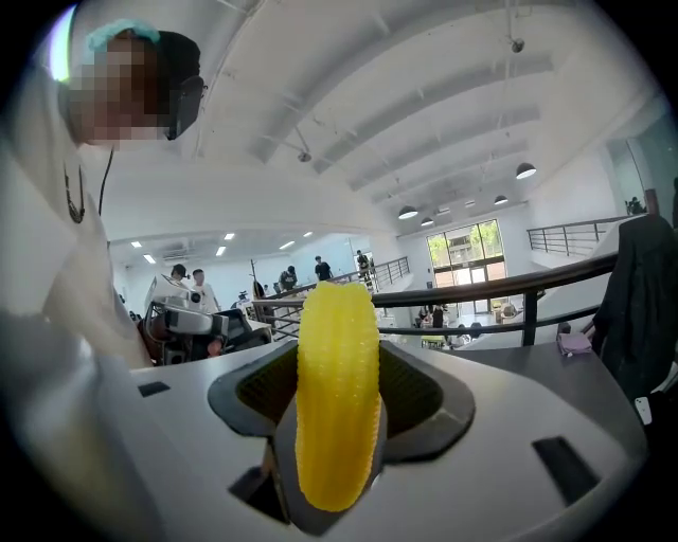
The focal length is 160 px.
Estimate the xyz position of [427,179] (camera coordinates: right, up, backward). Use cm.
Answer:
(226.0, 229.1, -355.6)

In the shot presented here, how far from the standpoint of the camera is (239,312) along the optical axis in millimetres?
734

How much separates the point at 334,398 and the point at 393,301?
812mm

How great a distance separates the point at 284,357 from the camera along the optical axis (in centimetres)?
7.4

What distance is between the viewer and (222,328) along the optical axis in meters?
0.181

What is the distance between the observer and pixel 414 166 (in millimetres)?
3218

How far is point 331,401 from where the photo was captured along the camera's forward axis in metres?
0.074

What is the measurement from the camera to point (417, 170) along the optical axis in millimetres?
3356

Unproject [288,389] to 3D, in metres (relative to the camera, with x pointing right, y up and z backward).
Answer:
(-0.030, -0.071, -0.078)

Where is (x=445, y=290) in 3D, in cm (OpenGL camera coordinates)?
(48.7, -10.6, -66.2)

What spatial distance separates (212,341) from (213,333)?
0.103ft

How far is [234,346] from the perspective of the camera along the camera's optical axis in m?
0.612

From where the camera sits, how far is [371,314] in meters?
0.092

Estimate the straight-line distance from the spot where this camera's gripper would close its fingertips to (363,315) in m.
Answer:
0.036

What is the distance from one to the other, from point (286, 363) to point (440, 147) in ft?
13.336

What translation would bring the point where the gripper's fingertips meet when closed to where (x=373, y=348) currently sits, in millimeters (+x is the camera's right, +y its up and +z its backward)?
(26, 7, 23)

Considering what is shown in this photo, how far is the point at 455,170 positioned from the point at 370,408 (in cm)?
475.4

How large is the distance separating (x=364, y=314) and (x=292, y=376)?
5.8 centimetres

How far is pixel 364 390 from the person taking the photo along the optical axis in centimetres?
7.7
